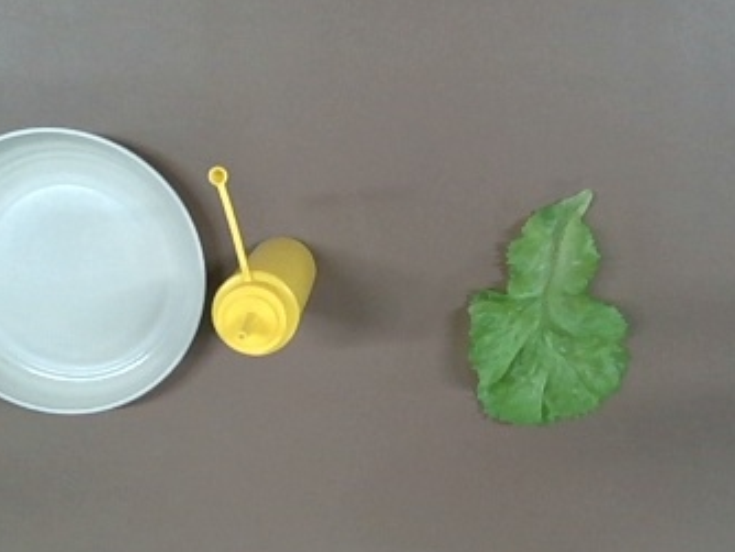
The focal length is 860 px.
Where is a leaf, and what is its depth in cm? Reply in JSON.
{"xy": [546, 344], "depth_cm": 59.9}
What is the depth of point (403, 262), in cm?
60.3
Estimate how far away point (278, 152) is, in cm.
58.6
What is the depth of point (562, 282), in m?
0.589
